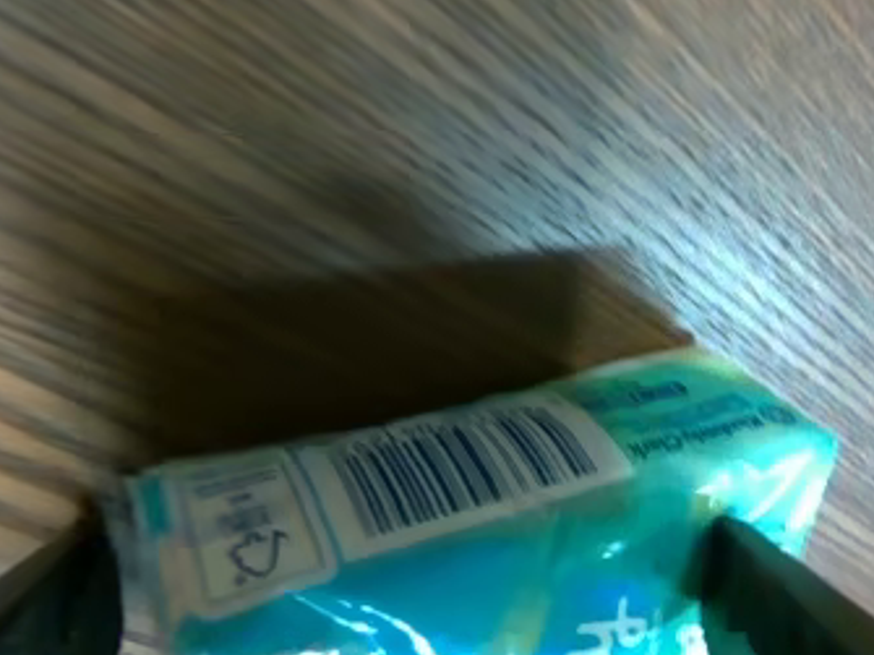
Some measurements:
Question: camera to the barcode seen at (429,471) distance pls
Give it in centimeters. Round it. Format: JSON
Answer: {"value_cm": 9}

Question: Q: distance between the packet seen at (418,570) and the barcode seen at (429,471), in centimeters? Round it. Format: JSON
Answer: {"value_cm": 1}

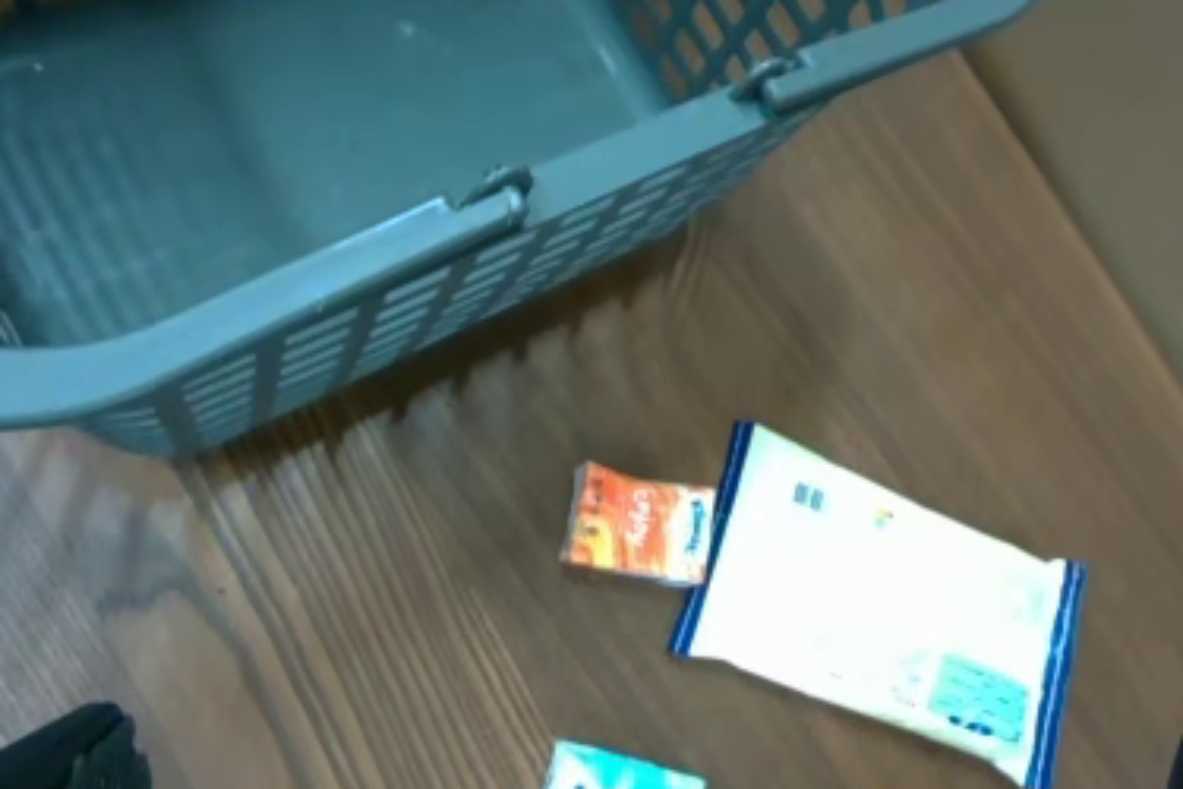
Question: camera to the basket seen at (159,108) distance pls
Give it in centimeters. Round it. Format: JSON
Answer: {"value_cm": 51}

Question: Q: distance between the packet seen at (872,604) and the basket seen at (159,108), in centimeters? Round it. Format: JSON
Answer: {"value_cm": 45}

